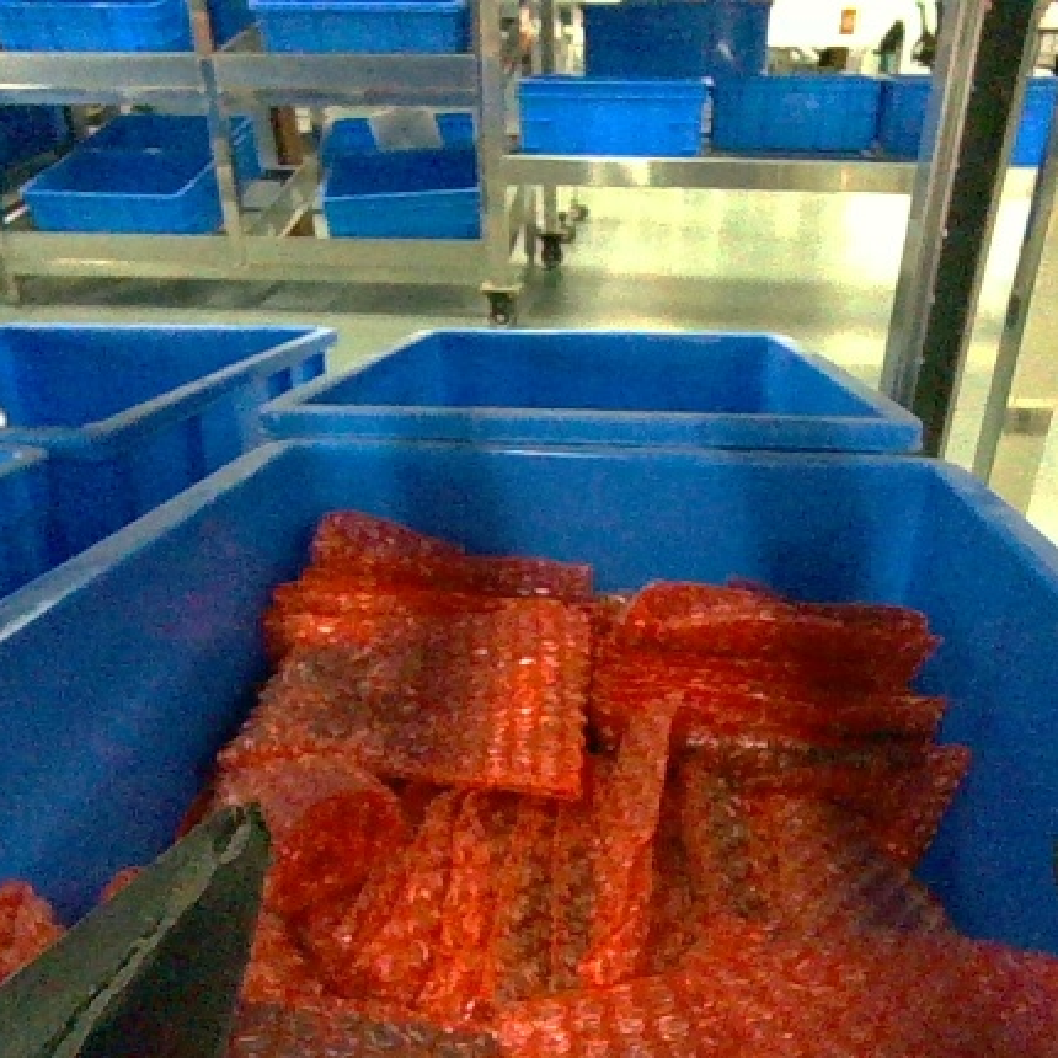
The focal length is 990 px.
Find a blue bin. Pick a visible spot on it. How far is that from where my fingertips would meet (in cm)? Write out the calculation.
Where the fingertips would meet: pixel (656, 837), depth ≈ 10.1 cm
Blue bin: pixel (456, 387), depth ≈ 92.2 cm
Ahead = object depth - fingertip depth = 92.2 - 10.1 = 82.1 cm
Right of the fingertips ≈ -11.3 cm
Down from the fingertips ≈ -23.5 cm
Straight-line distance = √(ahead² + right² + down²) = √(82.1² + (-11.3)² + (-23.5)²) = 86.1 cm
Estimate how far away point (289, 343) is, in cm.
84.3
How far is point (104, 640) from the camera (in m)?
0.327
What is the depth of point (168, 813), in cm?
36.3
